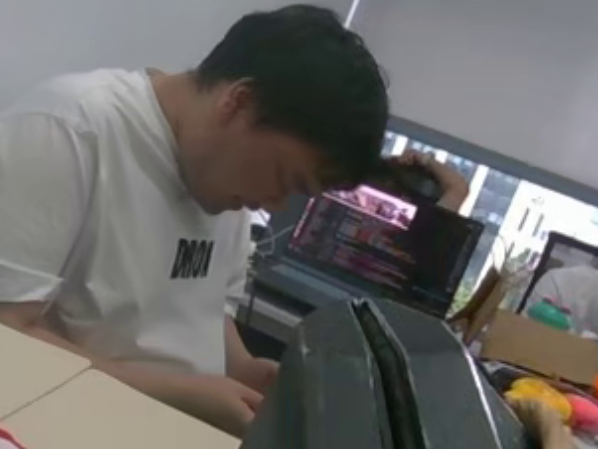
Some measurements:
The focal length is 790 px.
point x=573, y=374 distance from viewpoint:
124.7 centimetres
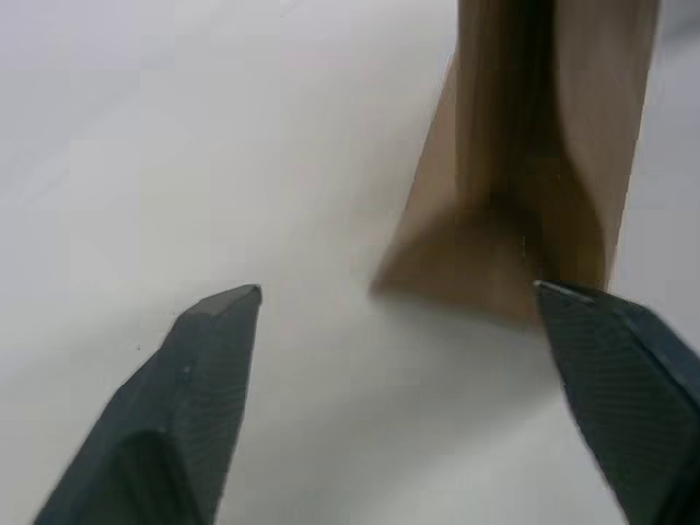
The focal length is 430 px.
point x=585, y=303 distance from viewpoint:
8.0 centimetres
